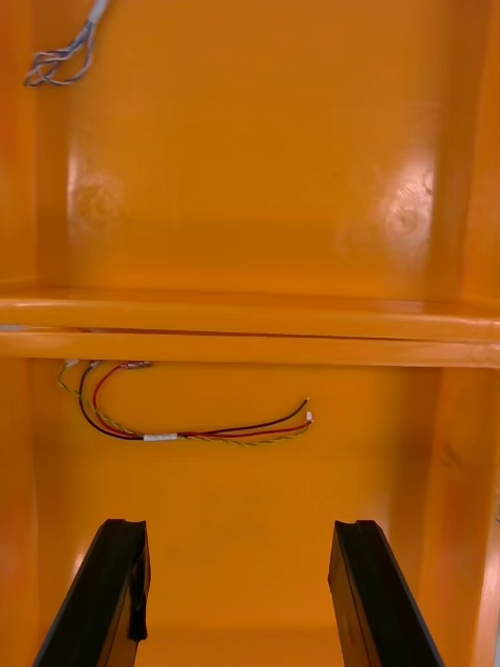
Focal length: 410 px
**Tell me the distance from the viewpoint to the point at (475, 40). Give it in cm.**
27.3 cm

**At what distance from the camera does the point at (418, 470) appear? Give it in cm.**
31.4 cm

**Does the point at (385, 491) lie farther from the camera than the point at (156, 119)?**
Yes

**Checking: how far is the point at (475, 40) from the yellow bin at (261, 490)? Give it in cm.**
34.8 cm

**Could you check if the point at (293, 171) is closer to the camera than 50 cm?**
Yes

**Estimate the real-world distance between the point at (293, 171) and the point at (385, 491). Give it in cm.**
24.7 cm

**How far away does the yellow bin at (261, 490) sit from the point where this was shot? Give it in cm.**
31.1 cm

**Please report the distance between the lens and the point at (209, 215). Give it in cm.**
28.3 cm

